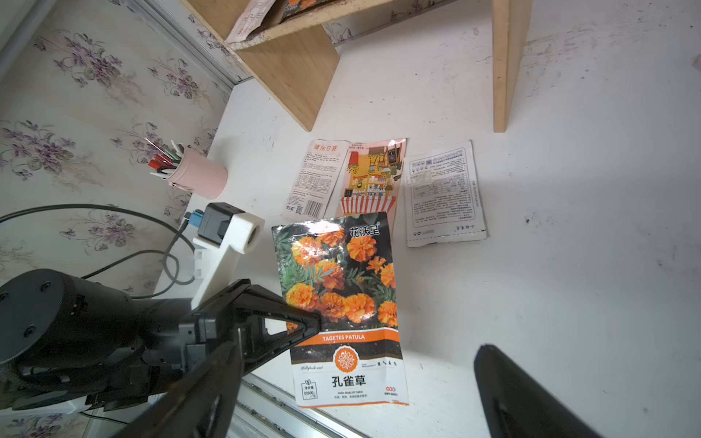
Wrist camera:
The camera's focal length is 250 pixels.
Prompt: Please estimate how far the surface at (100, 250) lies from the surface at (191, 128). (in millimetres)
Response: 399 millimeters

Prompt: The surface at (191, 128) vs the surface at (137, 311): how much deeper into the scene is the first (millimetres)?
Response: 567 millimeters

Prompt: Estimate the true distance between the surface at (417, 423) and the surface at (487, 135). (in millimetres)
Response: 367 millimeters

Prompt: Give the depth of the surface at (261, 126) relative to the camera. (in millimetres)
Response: 666 millimeters

